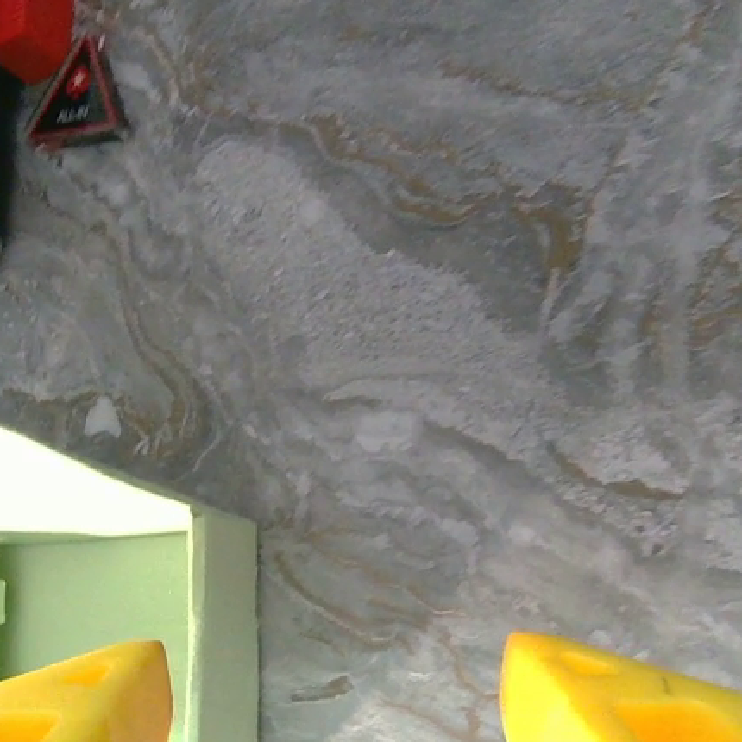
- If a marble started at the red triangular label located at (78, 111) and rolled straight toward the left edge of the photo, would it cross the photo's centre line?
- no
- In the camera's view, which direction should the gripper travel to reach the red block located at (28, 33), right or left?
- left
